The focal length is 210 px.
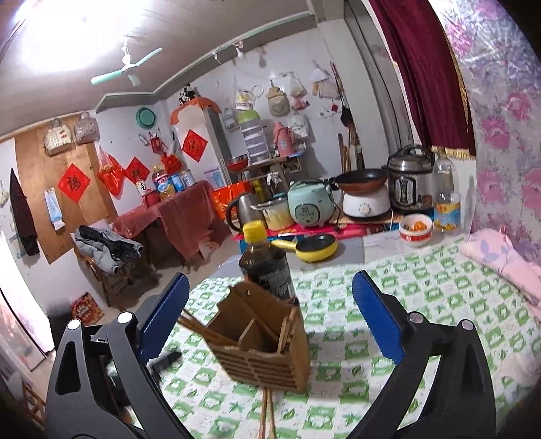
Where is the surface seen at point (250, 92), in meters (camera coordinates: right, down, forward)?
(-0.260, -1.547, 2.275)

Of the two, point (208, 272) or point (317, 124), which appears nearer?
point (208, 272)

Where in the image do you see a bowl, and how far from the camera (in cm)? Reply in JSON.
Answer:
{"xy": [415, 228], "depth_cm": 56.7}

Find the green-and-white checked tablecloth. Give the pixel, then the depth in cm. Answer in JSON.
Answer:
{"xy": [439, 290], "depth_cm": 33.5}

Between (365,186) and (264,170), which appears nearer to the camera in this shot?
(365,186)

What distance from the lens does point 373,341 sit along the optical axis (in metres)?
0.30

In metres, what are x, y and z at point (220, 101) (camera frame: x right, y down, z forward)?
(-0.680, -1.539, 2.426)

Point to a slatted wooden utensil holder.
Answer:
[260,348]

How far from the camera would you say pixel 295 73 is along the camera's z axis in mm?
2012

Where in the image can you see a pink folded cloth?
(503, 260)

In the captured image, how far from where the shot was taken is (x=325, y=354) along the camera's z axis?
0.32 metres

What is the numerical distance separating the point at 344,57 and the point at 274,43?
90.4 centimetres

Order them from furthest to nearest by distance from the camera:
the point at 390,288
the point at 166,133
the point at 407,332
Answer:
the point at 166,133
the point at 390,288
the point at 407,332

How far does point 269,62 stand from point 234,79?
1.676 feet

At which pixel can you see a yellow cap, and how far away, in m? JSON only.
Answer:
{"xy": [255, 232], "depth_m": 0.301}

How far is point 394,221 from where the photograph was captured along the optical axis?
779mm

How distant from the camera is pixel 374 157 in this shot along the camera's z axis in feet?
6.49

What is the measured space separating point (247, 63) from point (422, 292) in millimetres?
2818

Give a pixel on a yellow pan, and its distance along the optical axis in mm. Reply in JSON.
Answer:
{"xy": [315, 250], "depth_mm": 684}

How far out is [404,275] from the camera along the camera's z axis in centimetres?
44.1

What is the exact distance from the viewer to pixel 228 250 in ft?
7.23

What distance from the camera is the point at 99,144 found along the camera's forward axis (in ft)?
5.94

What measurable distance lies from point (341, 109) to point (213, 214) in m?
1.87
